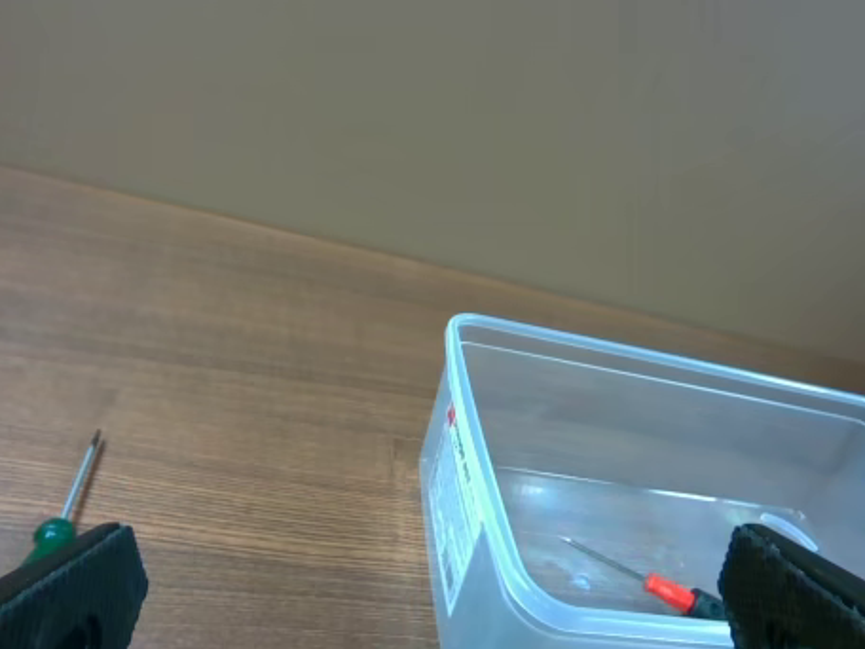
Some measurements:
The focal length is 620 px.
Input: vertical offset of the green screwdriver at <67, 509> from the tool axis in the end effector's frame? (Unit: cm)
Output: 11.8 cm down.
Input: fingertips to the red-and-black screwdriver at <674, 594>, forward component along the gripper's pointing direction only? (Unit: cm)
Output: About 16.6 cm.
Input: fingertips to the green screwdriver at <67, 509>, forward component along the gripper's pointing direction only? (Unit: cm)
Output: About 14.0 cm.
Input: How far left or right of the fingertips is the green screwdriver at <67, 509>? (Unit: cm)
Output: 16.6 cm left.
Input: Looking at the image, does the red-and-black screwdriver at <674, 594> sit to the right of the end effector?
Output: Yes.
